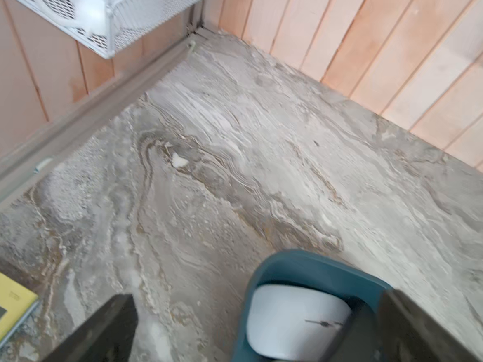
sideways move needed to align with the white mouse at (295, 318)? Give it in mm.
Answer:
right 36 mm
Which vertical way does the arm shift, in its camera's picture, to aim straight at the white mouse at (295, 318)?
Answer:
down
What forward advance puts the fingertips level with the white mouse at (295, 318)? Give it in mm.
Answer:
~99 mm
